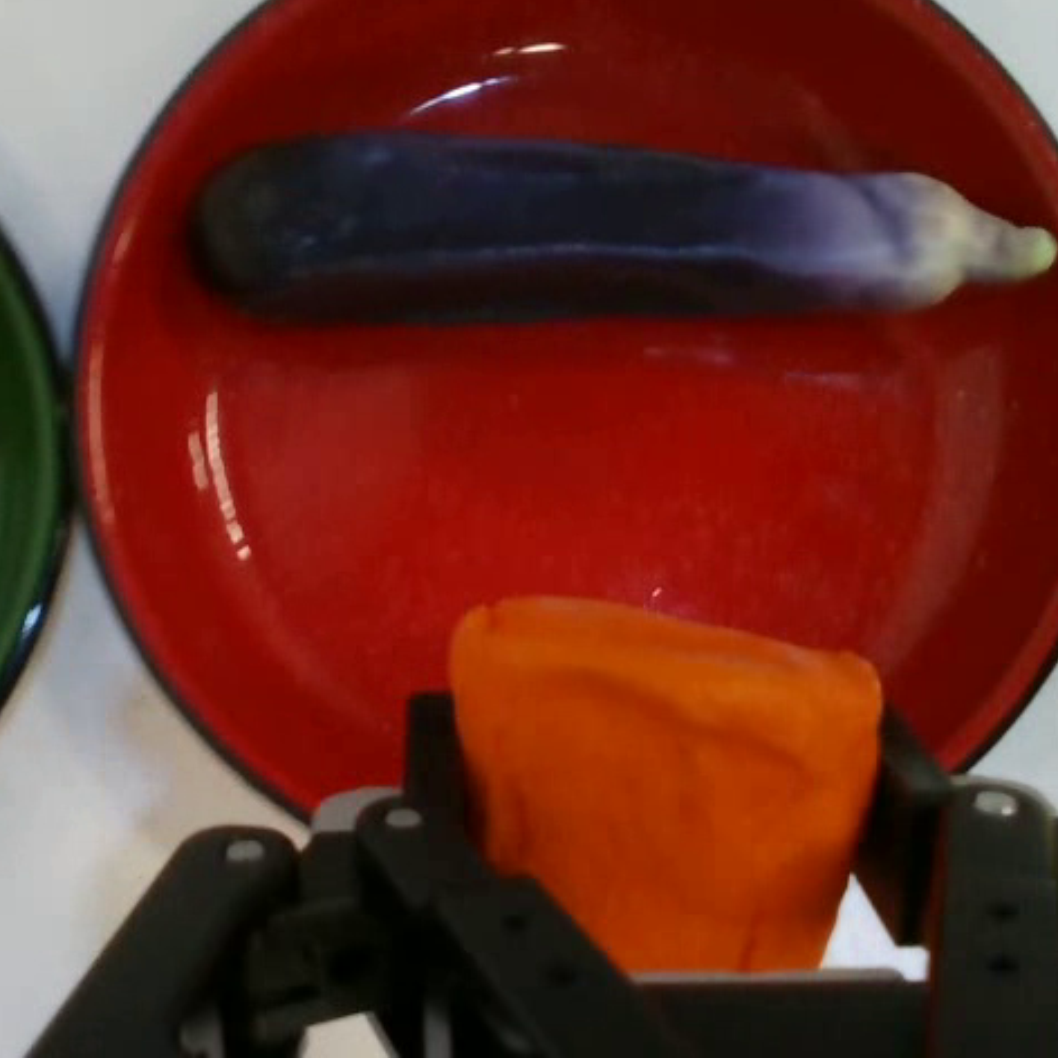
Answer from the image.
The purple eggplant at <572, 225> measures 4 centimeters across.
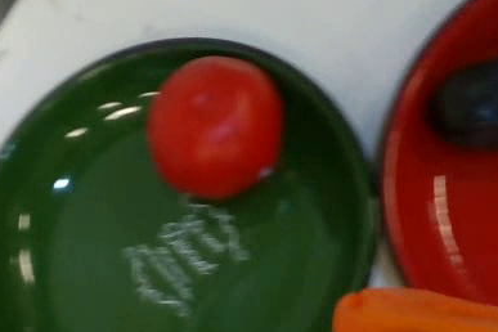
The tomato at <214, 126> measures 7 centimeters across.
